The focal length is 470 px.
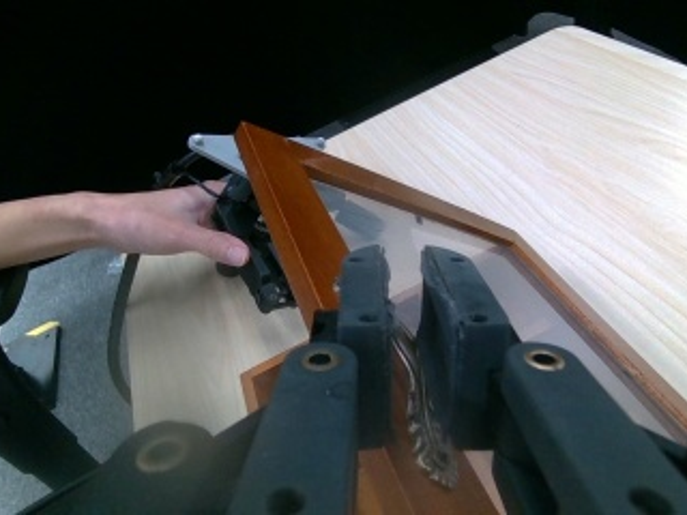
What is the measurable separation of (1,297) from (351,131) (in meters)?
0.373

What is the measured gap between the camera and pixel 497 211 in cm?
40.0

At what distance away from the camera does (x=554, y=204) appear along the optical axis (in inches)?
15.14

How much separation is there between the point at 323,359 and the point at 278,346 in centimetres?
31.0

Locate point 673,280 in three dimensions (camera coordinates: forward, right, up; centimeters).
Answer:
(31.0, 22.7, -1.5)

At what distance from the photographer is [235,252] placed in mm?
329

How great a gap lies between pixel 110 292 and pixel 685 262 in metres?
1.623

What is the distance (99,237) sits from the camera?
1.169ft

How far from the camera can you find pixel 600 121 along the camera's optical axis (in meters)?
0.435

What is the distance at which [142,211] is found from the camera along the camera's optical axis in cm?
34.9

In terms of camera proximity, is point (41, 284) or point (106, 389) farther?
point (41, 284)

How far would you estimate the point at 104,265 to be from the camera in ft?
5.573

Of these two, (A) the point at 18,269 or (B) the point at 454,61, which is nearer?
(A) the point at 18,269

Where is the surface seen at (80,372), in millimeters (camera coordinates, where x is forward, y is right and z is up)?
(1380, -763, -334)

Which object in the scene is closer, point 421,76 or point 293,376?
point 293,376

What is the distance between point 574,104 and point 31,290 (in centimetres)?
188.6

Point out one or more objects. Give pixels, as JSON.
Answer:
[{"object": "small metal clasp", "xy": [426, 428]}]

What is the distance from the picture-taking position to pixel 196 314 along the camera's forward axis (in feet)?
1.391
